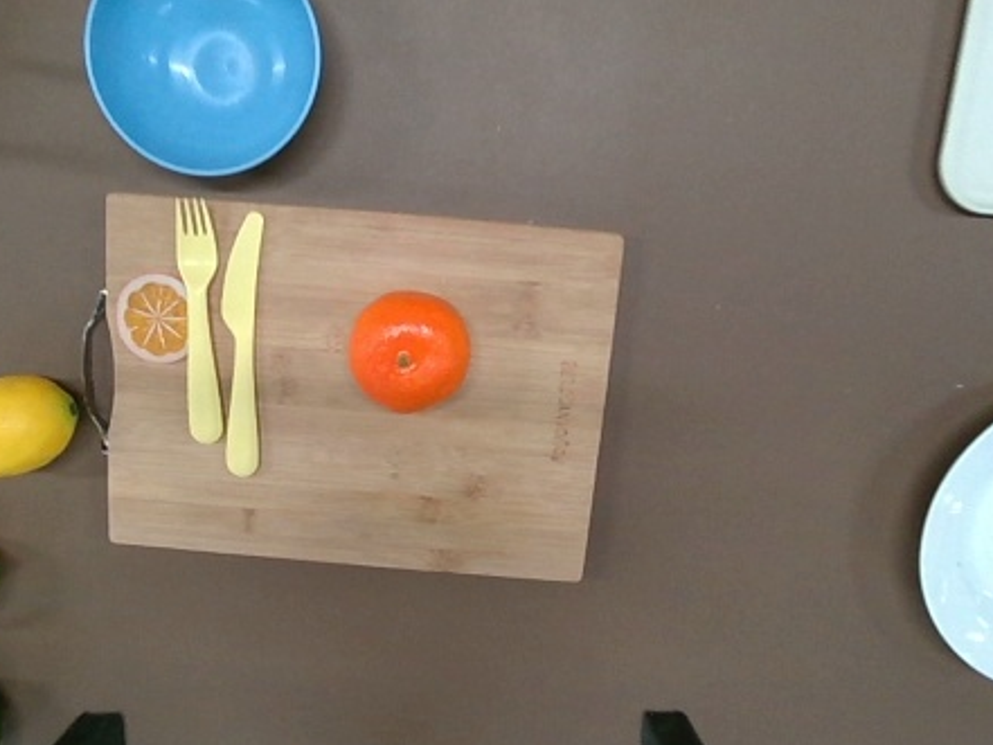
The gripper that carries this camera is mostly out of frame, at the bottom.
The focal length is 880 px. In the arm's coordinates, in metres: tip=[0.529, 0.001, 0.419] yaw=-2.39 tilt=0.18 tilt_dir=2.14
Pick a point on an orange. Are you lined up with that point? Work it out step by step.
Orange: pixel (413, 336)
Going straight down, the gripper lands at: (443, 344)
Gap right in the image ≈ -0.017 m
Gap up in the image ≈ 0.005 m
Image right, in the arm's axes = (cos(yaw), sin(yaw)) = (cos(-2.39), sin(-2.39)) = (-0.731, -0.683)
Image up, in the arm's axes = (-sin(yaw), cos(yaw)) = (0.683, -0.731)
Move = gap right * image right + gap up * image up = -0.017 * (-0.731, -0.683) + 0.005 * (0.683, -0.731) = (0.016, 0.008) m
New position = tip + move = (0.529, 0.001) + (0.016, 0.008) = (0.545, 0.009) m
Length of the move = sqrt(0.016^2 + 0.008^2) = 0.018 m
Lined up (within 0.02 m)? 0.018 < 0.02, so yes
